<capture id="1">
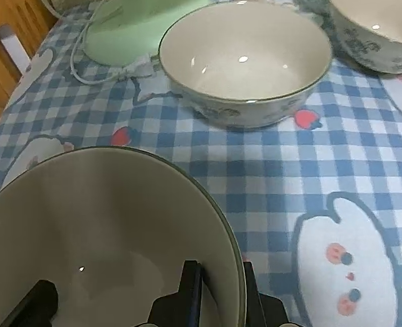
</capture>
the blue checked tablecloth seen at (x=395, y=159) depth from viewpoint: 8.9 inches
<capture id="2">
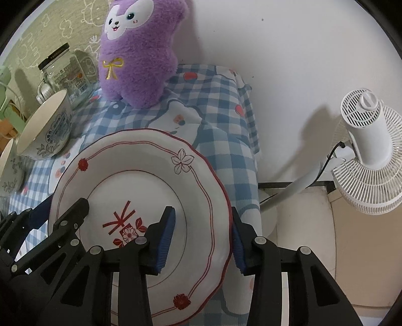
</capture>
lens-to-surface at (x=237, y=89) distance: 8.7 inches
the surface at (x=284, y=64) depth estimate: 8.8 inches
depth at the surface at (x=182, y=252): 4.3 inches
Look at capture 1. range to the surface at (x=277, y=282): 7.4 inches
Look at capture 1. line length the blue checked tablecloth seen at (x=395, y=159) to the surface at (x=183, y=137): 7.1 inches
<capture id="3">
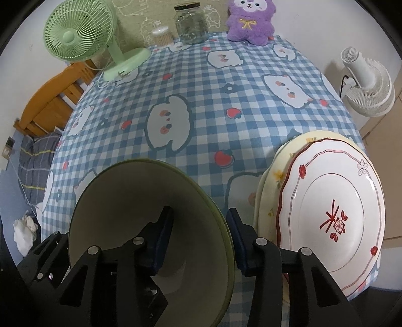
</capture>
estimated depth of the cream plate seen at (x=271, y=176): 5.2 inches
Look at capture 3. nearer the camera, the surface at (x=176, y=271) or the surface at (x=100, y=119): The surface at (x=176, y=271)
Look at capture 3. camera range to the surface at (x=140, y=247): 2.7 inches
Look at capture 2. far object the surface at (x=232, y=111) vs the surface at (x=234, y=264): The surface at (x=232, y=111)
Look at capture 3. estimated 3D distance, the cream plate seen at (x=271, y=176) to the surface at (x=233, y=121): 4.5 inches
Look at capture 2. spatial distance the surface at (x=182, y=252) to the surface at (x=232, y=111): 6.7 inches
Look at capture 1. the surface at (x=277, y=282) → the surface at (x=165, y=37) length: 7.7 inches
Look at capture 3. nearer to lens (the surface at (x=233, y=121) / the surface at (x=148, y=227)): The surface at (x=148, y=227)
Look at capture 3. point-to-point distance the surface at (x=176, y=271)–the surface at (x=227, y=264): 2.9 inches
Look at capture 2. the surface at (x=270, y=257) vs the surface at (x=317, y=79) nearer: The surface at (x=270, y=257)
